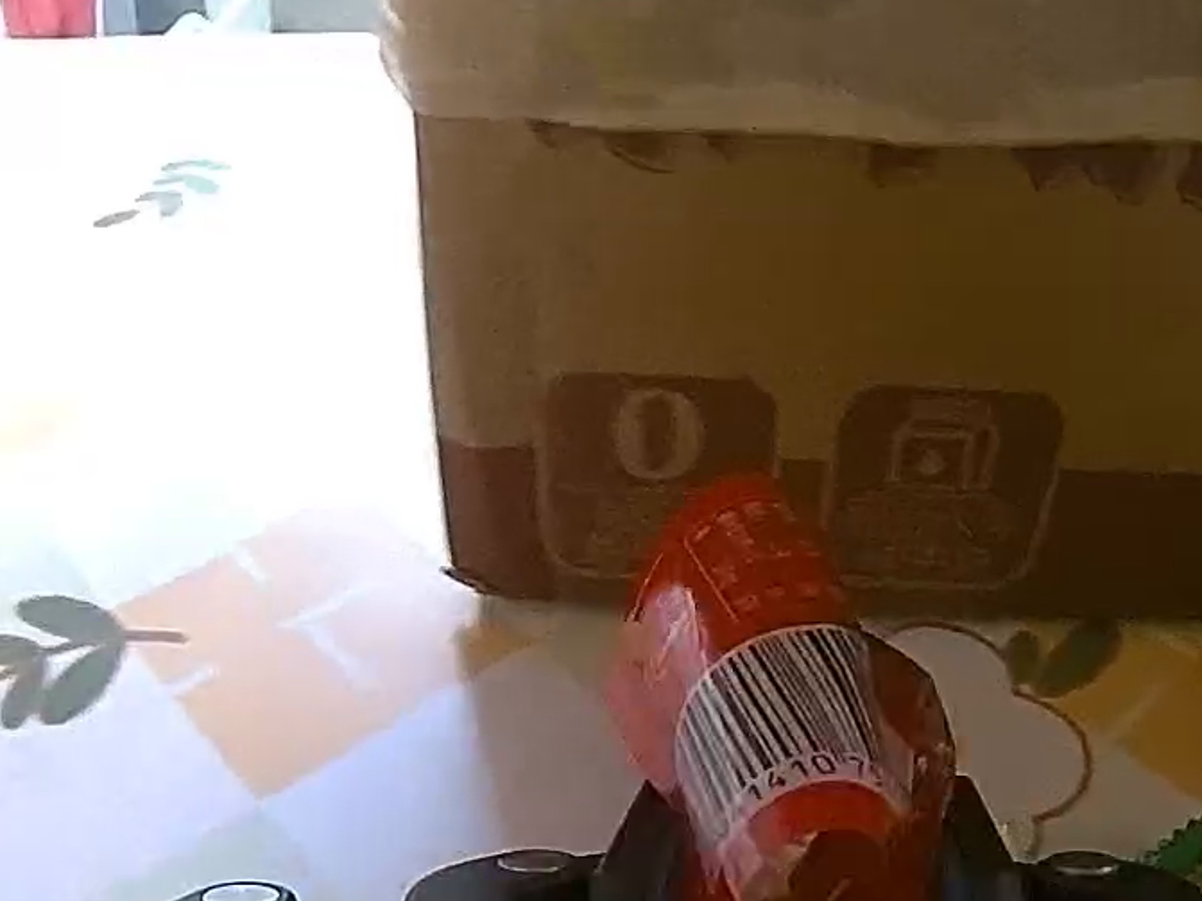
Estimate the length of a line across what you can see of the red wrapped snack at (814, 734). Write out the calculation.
Real size ≈ 2.9 cm
Edge pixels: (679, 809), (924, 675)
Apparent size = √((924 − 679)² + (809 − 675)²) = 279 px
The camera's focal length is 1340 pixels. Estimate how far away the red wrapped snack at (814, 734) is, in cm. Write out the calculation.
Depth = focal length × real size / apparent size = 1340 × 2.9 / 279 = 13.9 cm
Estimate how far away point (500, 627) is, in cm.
22.5
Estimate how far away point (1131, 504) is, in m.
0.22
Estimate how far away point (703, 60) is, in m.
0.16
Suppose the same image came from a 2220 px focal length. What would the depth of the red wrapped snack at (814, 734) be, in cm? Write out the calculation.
Depth = focal length × real size / apparent size = 2220 × 2.9 / 279 = 23.1 cm
